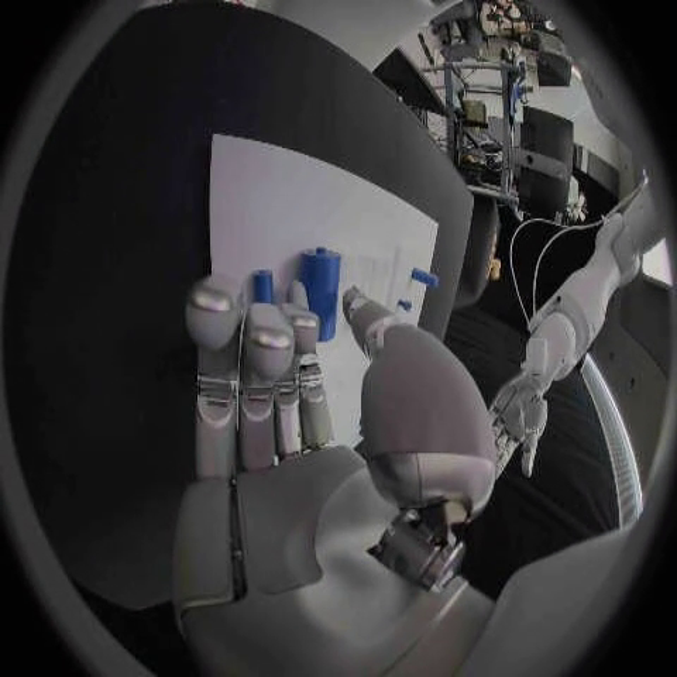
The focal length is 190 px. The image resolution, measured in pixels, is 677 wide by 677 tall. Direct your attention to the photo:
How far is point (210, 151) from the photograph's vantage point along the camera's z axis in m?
0.08

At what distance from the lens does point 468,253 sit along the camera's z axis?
1.14 meters

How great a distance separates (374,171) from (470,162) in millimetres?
1398

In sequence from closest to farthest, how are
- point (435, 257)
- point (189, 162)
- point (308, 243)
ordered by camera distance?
point (189, 162)
point (308, 243)
point (435, 257)

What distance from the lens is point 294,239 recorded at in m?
0.15

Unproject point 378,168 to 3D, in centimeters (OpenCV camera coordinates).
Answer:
(5.3, -15.5, 18.1)

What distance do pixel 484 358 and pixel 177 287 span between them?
6.844 feet

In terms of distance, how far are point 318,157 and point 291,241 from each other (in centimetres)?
6.5

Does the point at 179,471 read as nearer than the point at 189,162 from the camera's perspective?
No

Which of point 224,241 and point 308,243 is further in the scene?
point 308,243

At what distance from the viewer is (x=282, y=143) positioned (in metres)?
0.11

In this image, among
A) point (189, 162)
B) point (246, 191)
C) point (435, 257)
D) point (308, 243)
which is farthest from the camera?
point (435, 257)

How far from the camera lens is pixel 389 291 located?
10.34 inches

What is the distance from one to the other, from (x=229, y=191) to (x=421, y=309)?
0.41 m

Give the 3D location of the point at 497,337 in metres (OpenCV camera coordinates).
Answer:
(1.978, 0.005, 1.771)

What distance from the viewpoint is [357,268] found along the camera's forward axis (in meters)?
0.21

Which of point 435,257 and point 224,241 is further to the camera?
point 435,257

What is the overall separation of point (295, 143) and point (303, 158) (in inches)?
0.49

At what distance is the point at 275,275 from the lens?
0.15 meters

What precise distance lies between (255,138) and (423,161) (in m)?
0.27

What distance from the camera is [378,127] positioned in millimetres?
158

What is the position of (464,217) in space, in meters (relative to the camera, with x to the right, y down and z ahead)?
(0.422, -0.306, 0.473)

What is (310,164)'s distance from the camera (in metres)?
0.13
